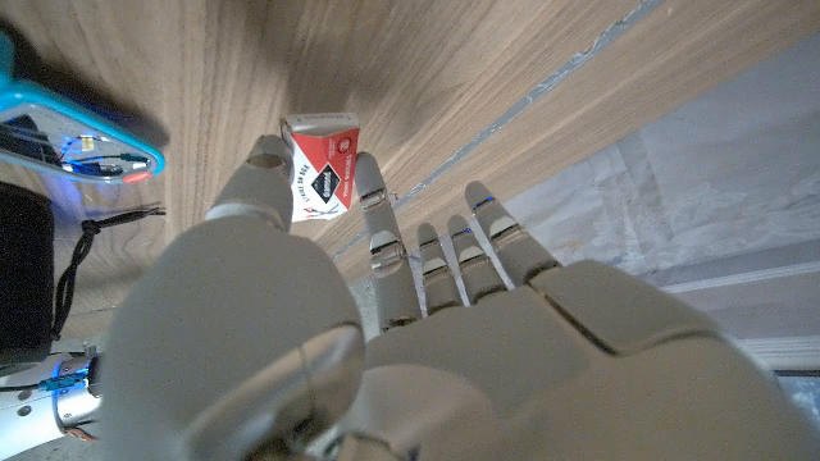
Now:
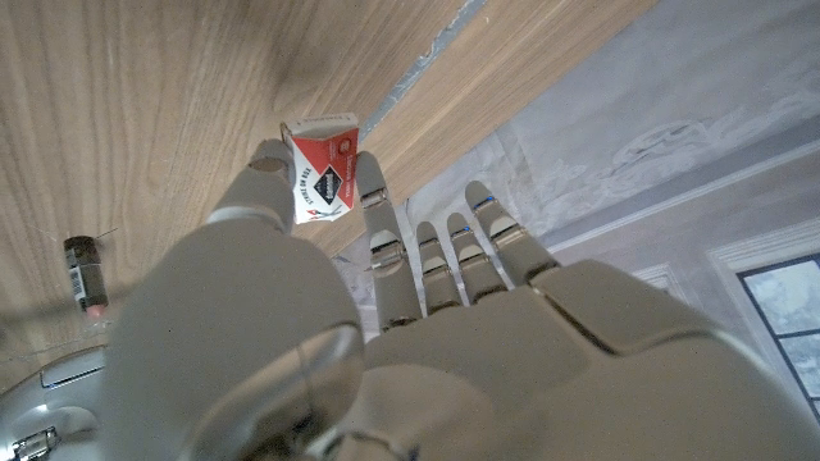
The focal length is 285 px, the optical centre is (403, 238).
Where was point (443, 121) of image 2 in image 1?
[568, 127]
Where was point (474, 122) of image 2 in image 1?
[599, 131]
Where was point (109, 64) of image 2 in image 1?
[304, 51]
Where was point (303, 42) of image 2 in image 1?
[471, 34]
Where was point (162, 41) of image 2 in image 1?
[352, 29]
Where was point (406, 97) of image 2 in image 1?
[543, 99]
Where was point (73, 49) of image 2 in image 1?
[283, 35]
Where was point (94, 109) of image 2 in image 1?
[277, 93]
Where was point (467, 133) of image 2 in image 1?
[585, 143]
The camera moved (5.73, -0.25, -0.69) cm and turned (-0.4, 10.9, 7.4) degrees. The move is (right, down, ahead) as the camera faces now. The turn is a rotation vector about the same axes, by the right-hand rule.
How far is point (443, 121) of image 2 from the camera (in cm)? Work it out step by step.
Match in image 1: (568, 127)
Lens distortion: small, but non-square pixels can throw off triangulation
Depth ≈ 37.0 cm
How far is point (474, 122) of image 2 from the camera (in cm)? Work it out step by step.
Match in image 1: (599, 131)
Lens distortion: small, but non-square pixels can throw off triangulation
Depth ≈ 41.7 cm
